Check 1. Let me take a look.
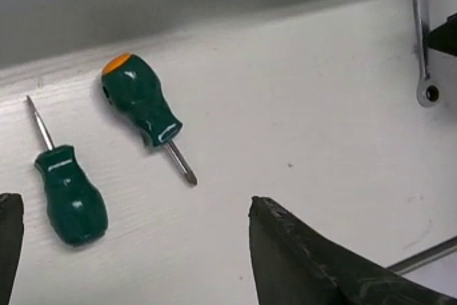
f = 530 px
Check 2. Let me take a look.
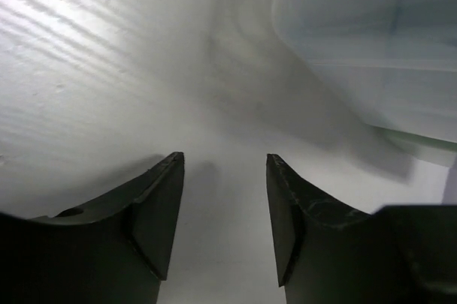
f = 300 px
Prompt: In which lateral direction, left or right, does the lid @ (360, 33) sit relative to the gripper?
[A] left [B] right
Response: B

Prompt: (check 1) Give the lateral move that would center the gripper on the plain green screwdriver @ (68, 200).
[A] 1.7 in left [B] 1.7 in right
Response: A

